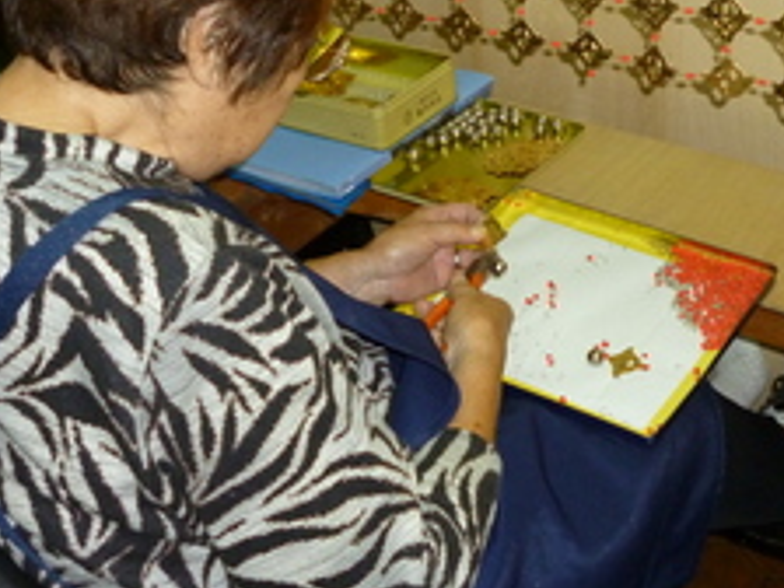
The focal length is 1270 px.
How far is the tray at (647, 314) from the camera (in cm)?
128.2
